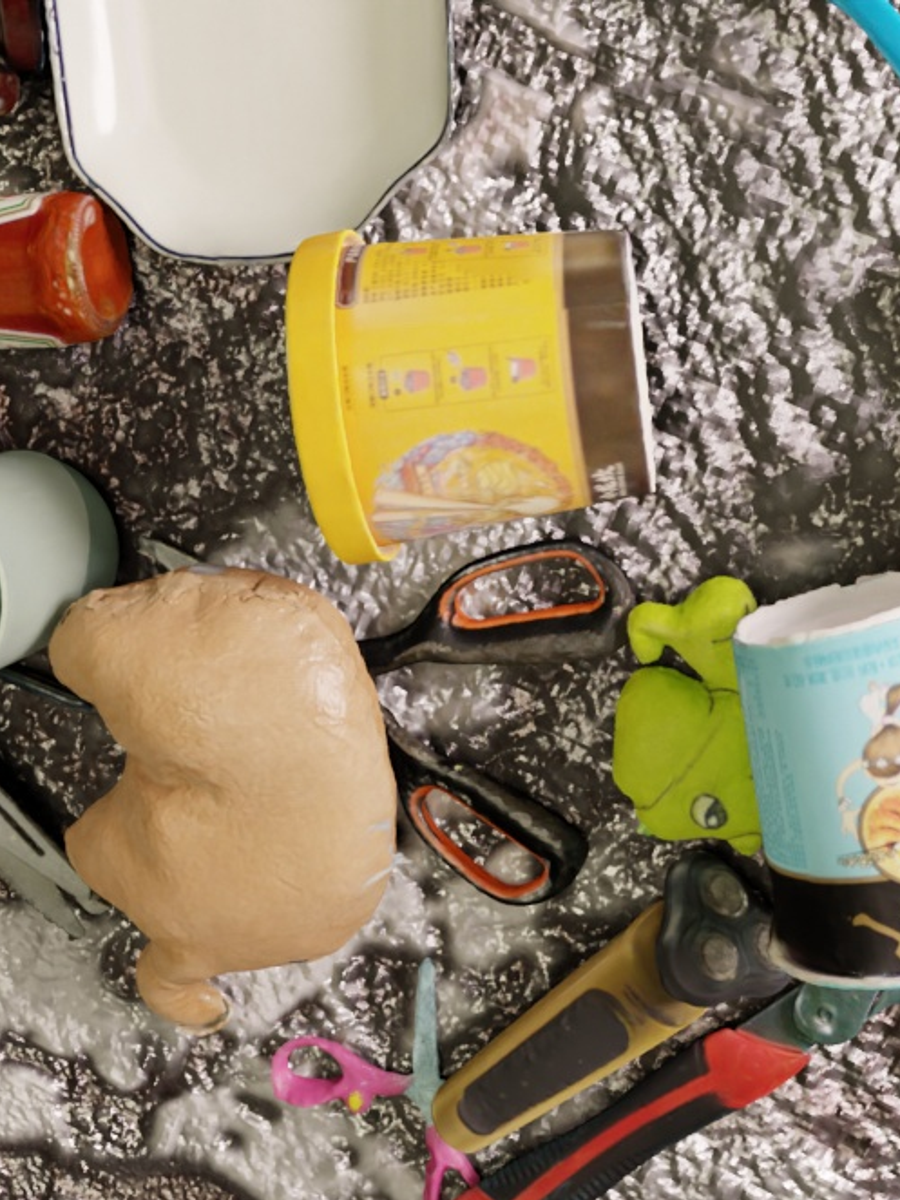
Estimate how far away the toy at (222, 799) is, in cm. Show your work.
Opposite edges: (208, 566), (208, 1031)
Physical span across the view: about 18.8 cm
Span in pixels = 1031 - 566 = 465 px
Focal length: about 1660 px
Depth = focal length * physical span / span in pixels = 1660 * 18.8 / 465 = 67.1 cm
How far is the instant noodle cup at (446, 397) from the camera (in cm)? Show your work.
Opposite edges: (288, 397), (648, 397)
Physical span across the view: about 12.8 cm
Span in pixels = 648 - 288 = 360 px
Depth = focal length * physical span / span in pixels = 1660 * 12.8 / 360 = 59.0 cm
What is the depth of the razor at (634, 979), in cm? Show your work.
Opposite edges: (432, 1101), (768, 922)
Physical span across the view: about 15.0 cm
Span in pixels = sqrt((768 - 432)^2 + (1101 - 922)^2) = 381 px
Depth = focal length * physical span / span in pixels = 1660 * 15.0 / 381 = 65.4 cm
